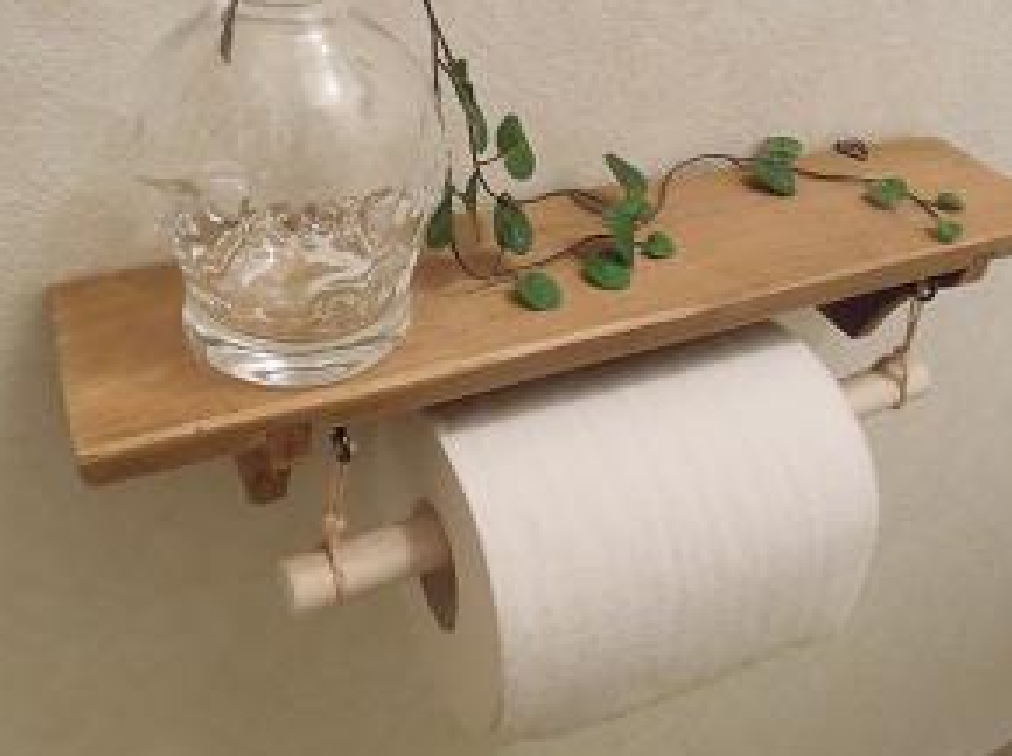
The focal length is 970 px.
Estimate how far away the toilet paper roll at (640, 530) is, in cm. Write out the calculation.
Opposite edges: (421, 588), (878, 474)
Actual size ≈ 13.8 cm
Size in the image = √((878 - 421)² + (588 - 474)²) = 471 px
Distance = focal length · actual size / size in the image = 970 · 13.8 / 471 = 28.4 cm
